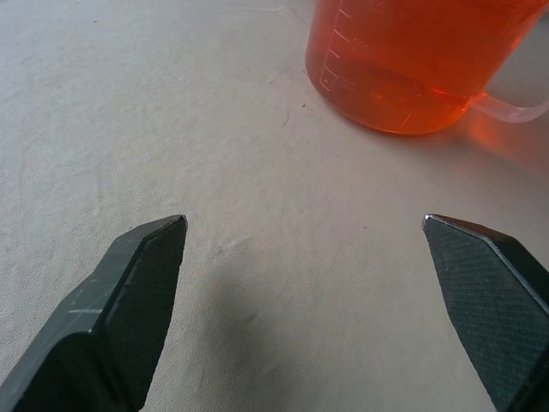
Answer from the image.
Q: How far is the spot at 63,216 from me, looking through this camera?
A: Around 116 mm.
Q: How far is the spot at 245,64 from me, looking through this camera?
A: Around 179 mm.
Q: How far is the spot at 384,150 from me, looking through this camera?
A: Around 157 mm.
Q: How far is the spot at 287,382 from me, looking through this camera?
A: Around 96 mm.
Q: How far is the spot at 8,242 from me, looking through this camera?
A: Around 108 mm.
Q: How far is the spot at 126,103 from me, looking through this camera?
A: Around 152 mm.
